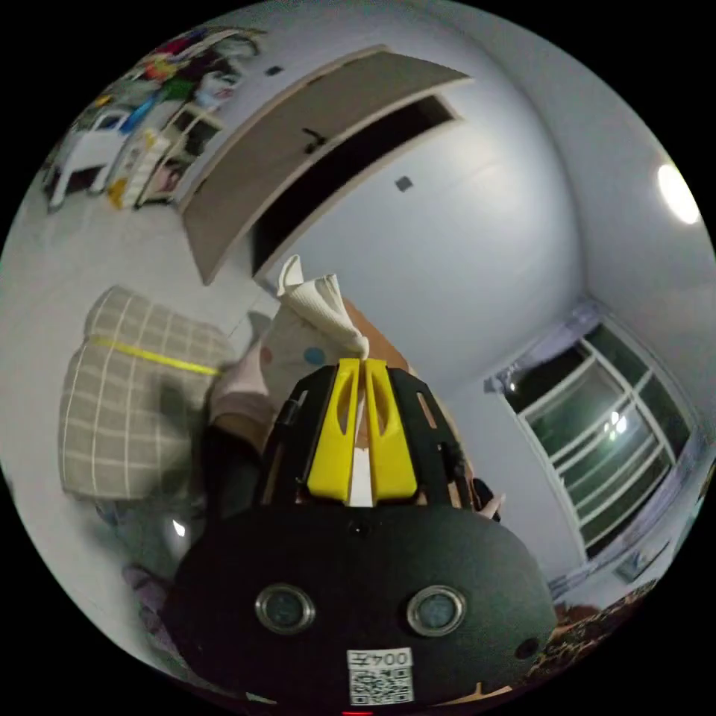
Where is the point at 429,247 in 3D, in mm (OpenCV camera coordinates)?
(594, -1037, 1660)

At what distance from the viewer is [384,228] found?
154.9 centimetres

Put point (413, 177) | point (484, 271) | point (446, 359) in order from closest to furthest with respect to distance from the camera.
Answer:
point (413, 177) < point (484, 271) < point (446, 359)

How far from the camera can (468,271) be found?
180.0 cm

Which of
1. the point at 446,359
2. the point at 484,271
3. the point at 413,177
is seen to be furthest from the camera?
the point at 446,359

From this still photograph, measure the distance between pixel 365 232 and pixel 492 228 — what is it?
1205 mm

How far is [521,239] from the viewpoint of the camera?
1.544 meters

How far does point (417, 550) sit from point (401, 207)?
1.950 m

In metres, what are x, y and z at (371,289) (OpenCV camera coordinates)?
(0.079, -0.701, 1.911)

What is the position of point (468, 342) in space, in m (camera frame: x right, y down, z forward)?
(1.286, -0.263, 2.379)

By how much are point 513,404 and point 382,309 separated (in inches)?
82.31

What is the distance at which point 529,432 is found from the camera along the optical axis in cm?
201.7

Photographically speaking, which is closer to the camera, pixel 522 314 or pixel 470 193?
pixel 470 193

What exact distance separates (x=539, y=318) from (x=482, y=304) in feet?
3.400

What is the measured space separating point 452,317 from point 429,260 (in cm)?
69.9

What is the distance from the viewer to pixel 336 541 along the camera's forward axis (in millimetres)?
44

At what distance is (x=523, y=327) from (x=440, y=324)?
125.3cm

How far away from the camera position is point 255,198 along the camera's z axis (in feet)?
3.080

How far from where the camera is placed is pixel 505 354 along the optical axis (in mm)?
2549

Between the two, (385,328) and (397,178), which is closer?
(397,178)

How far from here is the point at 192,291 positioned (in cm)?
108.7

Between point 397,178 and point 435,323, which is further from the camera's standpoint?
point 435,323

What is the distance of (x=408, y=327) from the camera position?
7.262 ft
